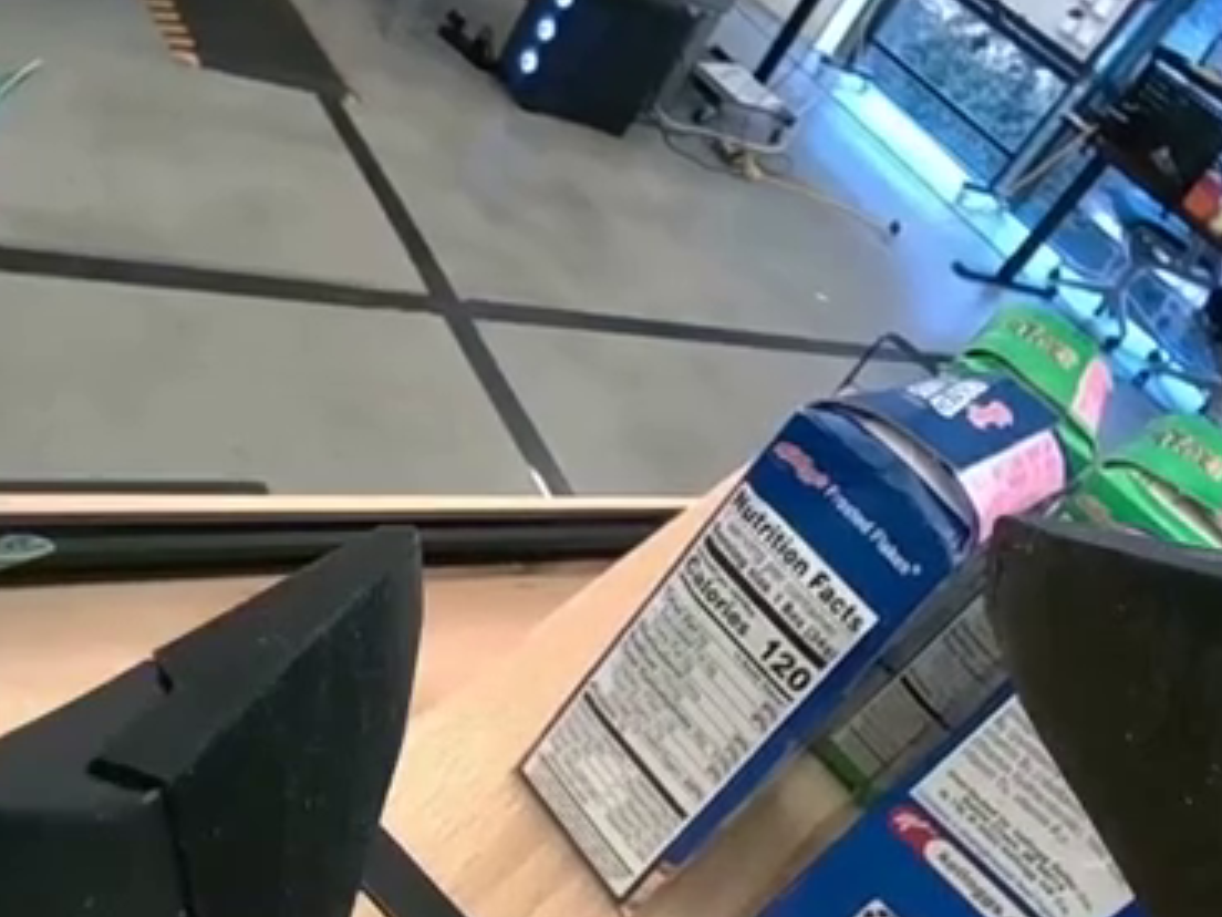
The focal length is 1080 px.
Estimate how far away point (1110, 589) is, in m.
0.082
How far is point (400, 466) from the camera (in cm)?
154.8
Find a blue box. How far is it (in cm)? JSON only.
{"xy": [762, 656], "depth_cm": 21.2}
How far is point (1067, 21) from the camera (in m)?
3.280
